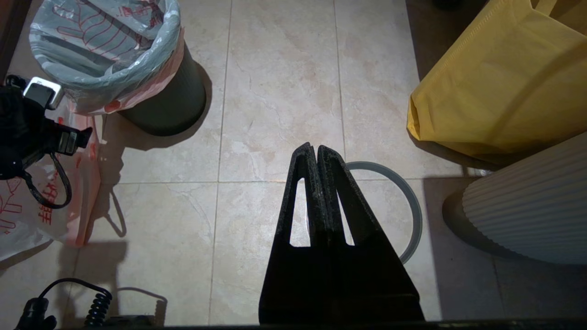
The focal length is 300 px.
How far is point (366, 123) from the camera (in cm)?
74.1
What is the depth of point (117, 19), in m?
0.531
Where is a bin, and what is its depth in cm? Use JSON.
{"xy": [164, 103], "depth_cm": 61.4}
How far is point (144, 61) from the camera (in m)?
0.497
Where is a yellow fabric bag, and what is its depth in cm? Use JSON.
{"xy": [495, 83], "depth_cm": 48.8}
